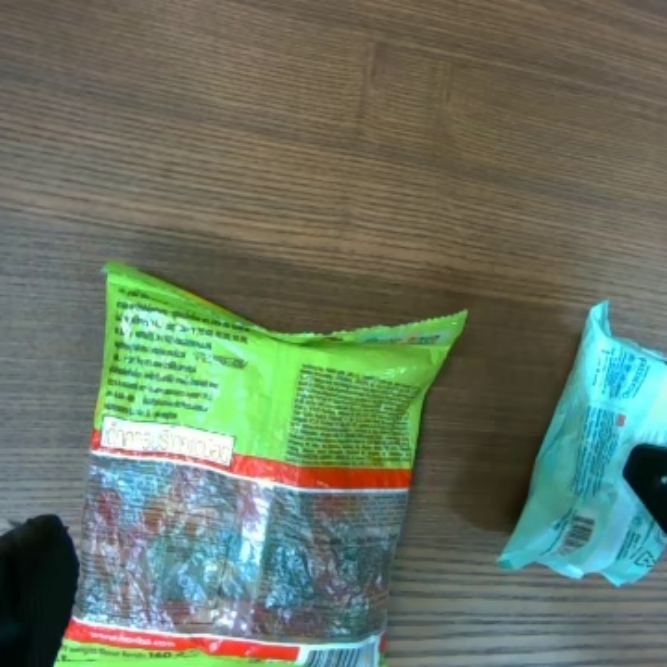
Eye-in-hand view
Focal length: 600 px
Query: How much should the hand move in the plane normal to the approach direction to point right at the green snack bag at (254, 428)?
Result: 4.7 centimeters left, 6.1 centimeters down
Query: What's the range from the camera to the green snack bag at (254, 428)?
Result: 22.9 centimeters
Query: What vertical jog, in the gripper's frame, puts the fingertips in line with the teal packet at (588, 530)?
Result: 11.5 centimeters down
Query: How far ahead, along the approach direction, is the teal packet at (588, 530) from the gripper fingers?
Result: 12.3 centimeters
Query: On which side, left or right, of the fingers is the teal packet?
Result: right
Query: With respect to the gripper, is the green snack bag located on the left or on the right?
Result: left
